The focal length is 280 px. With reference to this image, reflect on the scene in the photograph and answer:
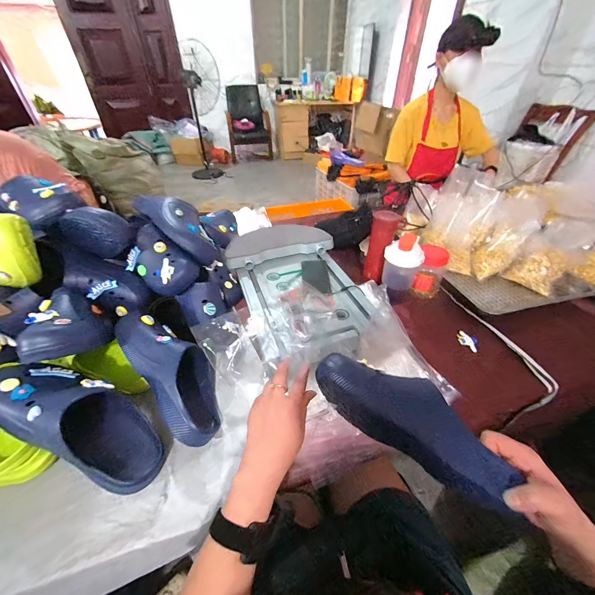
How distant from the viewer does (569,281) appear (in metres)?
0.873

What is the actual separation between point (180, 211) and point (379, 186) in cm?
232.0

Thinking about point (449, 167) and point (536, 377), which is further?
point (449, 167)

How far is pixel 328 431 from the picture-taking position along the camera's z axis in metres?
0.507

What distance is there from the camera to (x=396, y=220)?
2.323 ft

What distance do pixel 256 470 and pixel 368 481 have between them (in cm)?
39.0

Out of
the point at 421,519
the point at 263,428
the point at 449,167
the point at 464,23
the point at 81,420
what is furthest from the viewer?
the point at 449,167

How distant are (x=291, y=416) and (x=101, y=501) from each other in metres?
0.375

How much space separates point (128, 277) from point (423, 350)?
29.83 inches

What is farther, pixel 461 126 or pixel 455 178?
pixel 461 126

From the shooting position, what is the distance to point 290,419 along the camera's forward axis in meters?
0.352

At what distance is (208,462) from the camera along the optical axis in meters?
0.494

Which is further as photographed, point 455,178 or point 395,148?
point 395,148

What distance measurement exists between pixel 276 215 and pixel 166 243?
4.876ft

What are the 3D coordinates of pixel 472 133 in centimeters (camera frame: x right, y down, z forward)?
(88.2, -82.3, 138.6)

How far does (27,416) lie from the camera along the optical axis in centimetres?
41.0

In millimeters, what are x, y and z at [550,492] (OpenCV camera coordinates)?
(268, 207, 292)

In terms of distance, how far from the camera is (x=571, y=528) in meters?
0.278

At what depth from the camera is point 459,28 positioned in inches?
45.27

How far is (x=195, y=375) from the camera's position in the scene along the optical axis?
57.2cm

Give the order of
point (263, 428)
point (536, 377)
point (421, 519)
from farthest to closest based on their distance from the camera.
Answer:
point (536, 377), point (421, 519), point (263, 428)

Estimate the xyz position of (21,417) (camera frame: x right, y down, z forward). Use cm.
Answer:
(-41.9, 18.1, 41.7)

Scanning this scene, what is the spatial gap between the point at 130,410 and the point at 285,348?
0.302m
